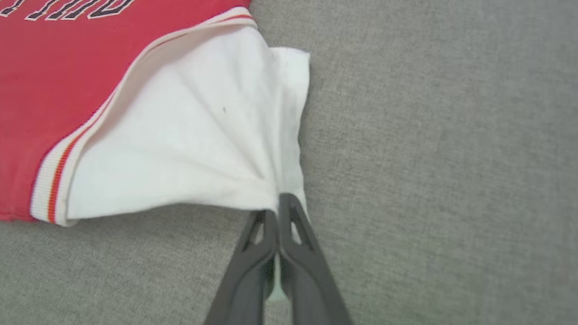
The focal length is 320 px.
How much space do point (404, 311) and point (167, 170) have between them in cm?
11.8

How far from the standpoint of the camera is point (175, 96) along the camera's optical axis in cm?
15.8

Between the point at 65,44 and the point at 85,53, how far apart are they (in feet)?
0.074

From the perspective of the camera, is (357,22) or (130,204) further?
(357,22)

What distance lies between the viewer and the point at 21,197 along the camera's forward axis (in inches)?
5.90

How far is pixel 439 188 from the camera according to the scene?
0.152 m

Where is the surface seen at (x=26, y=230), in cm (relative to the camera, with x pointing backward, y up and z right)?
(-15.4, -3.5, -13.7)

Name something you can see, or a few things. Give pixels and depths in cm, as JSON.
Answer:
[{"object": "sleeve", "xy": [183, 143], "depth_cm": 14.4}]

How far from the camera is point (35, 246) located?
15.0 cm

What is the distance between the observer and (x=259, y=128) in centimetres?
13.8

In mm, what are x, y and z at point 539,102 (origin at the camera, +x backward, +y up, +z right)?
(-173, 31, 132)

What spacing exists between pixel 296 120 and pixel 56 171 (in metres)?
0.122

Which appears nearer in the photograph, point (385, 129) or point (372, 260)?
point (372, 260)

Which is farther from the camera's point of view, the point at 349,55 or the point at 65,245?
the point at 349,55

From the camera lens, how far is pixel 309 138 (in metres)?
0.165

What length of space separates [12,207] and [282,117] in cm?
14.5

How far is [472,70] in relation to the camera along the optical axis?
184mm

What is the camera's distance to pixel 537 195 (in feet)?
0.487
